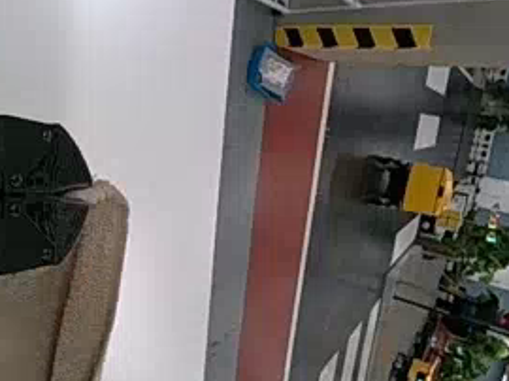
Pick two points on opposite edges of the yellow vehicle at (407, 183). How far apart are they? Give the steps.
True size ≈ 52.4 cm
Edges: (403, 211), (411, 164)
Size in the image = √((411 − 403)² + (211 − 164)²) = 48 px
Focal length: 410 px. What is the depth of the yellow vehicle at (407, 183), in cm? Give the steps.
Distance = focal length × true size / size in the image = 410 × 52.4 / 48 = 447.6 cm
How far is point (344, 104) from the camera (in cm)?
339.9
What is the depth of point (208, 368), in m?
2.410
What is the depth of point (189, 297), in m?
0.682
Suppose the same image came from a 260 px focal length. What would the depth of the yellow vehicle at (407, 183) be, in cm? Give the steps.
Distance = focal length × true size / size in the image = 260 × 52.4 / 48 = 283.8 cm
